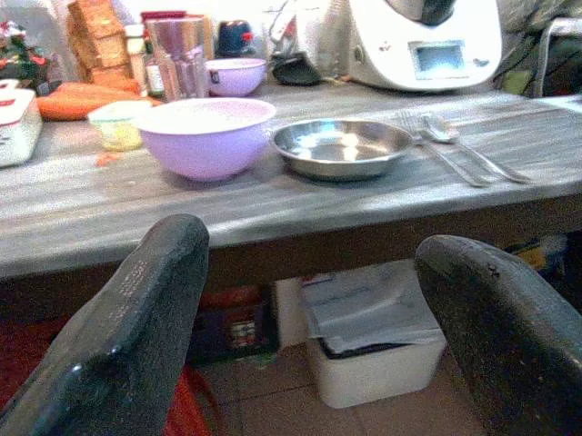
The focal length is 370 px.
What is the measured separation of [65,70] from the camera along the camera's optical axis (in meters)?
0.758

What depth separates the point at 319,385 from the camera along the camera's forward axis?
2.957ft

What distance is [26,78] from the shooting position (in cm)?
66.0

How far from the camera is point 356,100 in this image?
2.335 feet

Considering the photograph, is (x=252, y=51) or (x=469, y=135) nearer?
(x=469, y=135)

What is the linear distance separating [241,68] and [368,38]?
0.829 feet

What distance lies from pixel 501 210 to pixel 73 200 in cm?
43.0

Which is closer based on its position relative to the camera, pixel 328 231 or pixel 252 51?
pixel 328 231

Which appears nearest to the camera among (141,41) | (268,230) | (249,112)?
(268,230)

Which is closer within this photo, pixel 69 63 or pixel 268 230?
pixel 268 230

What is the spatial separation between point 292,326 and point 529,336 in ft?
3.227

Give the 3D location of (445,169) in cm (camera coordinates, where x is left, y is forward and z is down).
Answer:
(-16.6, 40.4, -5.3)

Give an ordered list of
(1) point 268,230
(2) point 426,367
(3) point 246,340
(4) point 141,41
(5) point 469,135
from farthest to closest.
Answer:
(3) point 246,340
(2) point 426,367
(4) point 141,41
(5) point 469,135
(1) point 268,230

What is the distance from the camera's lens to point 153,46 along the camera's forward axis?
540 mm

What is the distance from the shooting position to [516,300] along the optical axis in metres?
0.068

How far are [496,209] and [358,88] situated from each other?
525 mm

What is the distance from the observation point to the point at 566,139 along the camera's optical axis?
48.3 centimetres

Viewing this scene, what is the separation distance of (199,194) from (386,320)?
62.0 cm

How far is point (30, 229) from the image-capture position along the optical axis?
31.9cm

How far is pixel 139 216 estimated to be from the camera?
0.333m

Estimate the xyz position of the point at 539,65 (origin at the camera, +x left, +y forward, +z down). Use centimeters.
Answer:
(-58.6, 87.0, -36.1)

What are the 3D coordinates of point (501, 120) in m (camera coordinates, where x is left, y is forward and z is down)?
(-0.322, 0.567, -0.151)

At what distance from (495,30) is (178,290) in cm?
89.1
